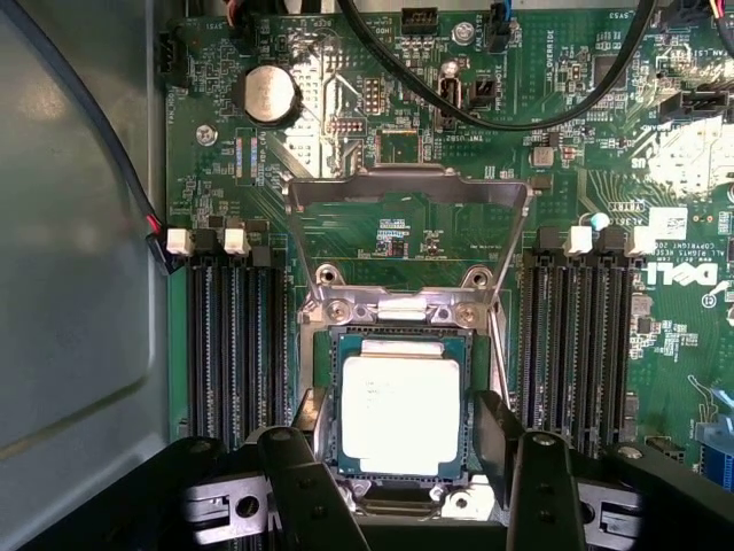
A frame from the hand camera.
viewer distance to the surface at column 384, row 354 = 6.5 in
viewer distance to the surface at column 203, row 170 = 6.8 in
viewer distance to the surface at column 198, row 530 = 3.6 in
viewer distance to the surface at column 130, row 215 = 6.1 in
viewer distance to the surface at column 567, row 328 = 6.4 in
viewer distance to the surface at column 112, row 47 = 5.6 in
